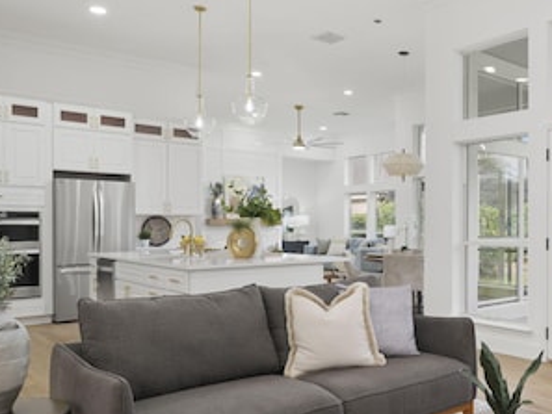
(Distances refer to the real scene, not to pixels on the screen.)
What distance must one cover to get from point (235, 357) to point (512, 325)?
2.98m

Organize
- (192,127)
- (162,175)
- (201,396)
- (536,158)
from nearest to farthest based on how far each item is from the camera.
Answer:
(201,396), (536,158), (192,127), (162,175)

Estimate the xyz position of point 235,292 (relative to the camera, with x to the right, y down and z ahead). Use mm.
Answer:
(-189, 442, 3115)

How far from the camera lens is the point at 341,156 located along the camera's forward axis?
13.1 meters

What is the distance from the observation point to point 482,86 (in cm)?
519

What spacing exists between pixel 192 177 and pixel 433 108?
4.19 meters

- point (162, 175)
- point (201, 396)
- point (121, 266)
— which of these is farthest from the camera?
point (162, 175)

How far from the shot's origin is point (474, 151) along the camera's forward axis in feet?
17.3

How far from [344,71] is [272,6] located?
244 centimetres

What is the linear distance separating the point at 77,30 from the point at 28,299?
10.2 feet

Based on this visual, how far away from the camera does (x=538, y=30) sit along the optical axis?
453cm

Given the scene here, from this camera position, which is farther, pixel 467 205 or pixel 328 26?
pixel 328 26

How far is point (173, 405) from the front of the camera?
2.46m

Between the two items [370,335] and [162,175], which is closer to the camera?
[370,335]

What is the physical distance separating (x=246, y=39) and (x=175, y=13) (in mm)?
1004

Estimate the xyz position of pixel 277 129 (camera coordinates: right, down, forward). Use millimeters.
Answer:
(109, -1584, 12126)

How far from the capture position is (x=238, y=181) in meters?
11.1

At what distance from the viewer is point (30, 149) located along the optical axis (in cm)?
744

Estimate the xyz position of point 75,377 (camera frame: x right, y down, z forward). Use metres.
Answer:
(-0.74, 0.65, 2.44)

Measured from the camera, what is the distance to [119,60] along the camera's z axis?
8.24 m

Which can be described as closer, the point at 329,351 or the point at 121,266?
the point at 329,351

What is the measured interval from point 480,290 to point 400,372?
2738 millimetres

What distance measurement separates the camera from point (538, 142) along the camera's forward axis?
454 centimetres
